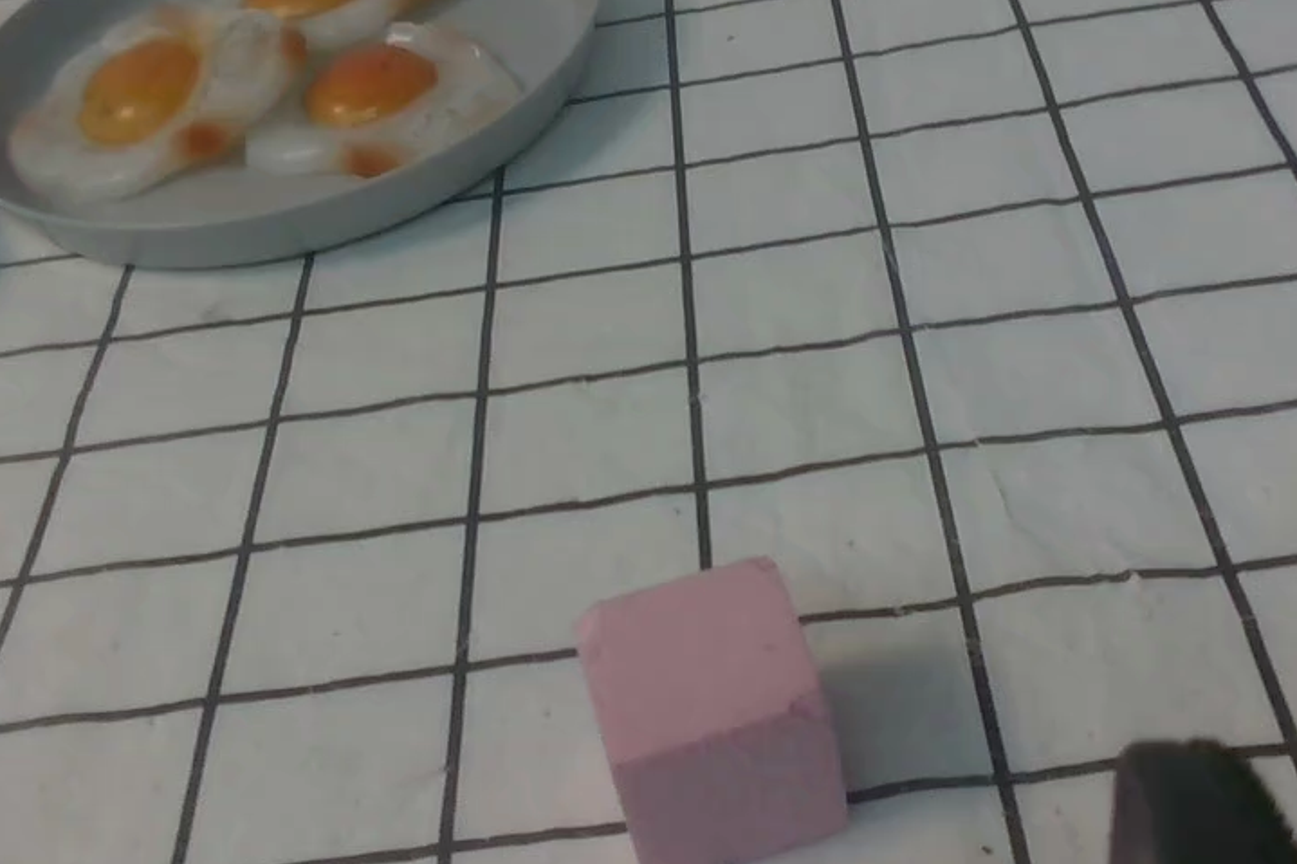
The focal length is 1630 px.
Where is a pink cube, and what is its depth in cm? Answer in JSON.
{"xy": [709, 718], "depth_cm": 24.9}
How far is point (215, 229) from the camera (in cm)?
40.4
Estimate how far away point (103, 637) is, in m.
0.332
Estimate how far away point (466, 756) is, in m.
0.296
